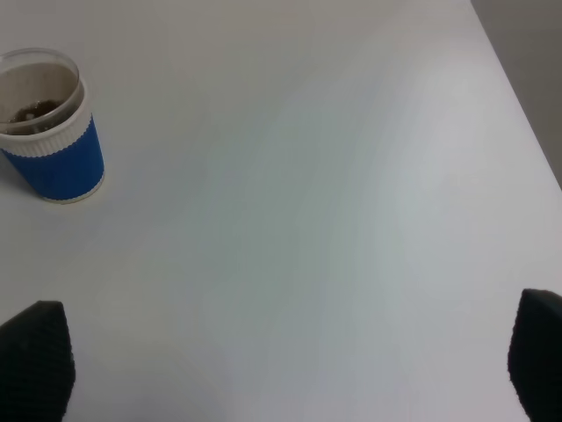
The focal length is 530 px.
> What is the depth value of the spot at pixel 326,231?
16 inches
> Between the blue-banded cup at pixel 47,123 and the spot at pixel 55,204, which is further from where the shot was taken?
The spot at pixel 55,204
> If I'm looking through this camera, how far away is the spot at pixel 82,229?
16 inches
> If you stretched a string from the blue-banded cup at pixel 47,123 straight to the spot at pixel 314,368, how long would it be?
9 inches
